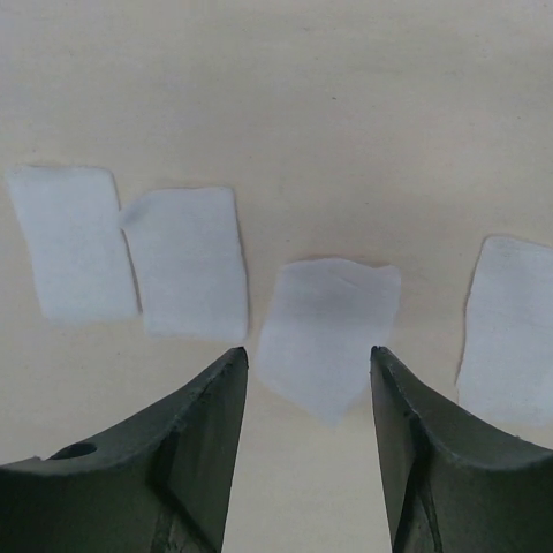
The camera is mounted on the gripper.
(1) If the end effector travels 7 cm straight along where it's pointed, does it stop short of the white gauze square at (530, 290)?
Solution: nope
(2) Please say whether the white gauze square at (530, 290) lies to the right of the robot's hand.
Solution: yep
